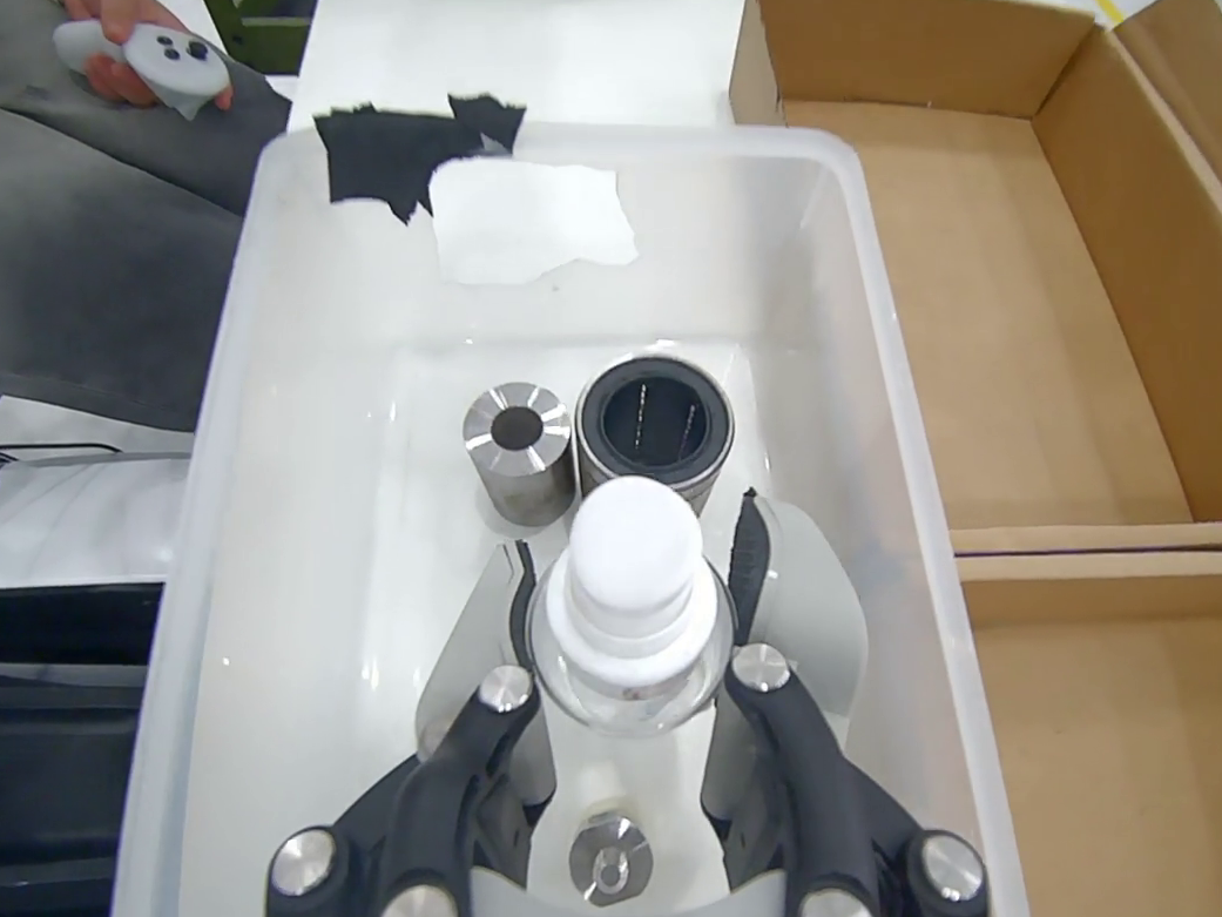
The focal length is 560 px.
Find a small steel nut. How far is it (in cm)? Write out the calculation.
Location: (612, 865)
Endpoints: (574, 883), (646, 838)
Span in pixels = sqrt((646 - 574)^2 + (883 - 838)^2) = 85 px
True span: about 2.4 cm
Depth = focal length * true span / span in pixels = 560 * 2.4 / 85 = 15.8 cm
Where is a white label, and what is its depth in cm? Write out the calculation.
Location: (532, 222)
Endpoints: (433, 226), (623, 211)
Span in pixels = sqrt((623 - 433)^2 + (226 - 211)^2) = 191 px
True span: about 7.2 cm
Depth = focal length * true span / span in pixels = 560 * 7.2 / 191 = 21.1 cm
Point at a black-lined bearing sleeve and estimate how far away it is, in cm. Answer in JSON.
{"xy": [657, 431], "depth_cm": 20.4}
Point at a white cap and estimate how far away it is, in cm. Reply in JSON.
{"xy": [637, 531], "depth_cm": 8.0}
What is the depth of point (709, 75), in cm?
34.2
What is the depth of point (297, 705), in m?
0.187
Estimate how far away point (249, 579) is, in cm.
15.6
